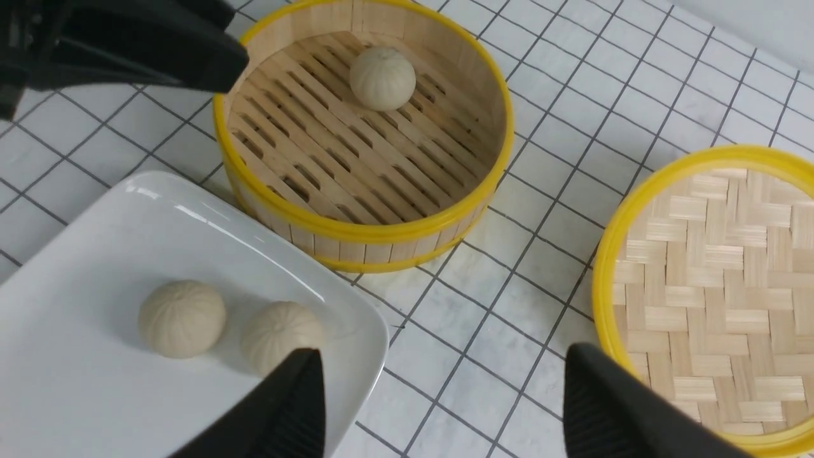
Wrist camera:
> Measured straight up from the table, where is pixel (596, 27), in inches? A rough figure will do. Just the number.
0
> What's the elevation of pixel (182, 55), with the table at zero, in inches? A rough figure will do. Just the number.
9
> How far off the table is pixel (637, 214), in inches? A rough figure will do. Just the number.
2
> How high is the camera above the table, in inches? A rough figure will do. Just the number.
16
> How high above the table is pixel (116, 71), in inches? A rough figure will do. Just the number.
9
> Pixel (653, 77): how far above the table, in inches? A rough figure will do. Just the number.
0
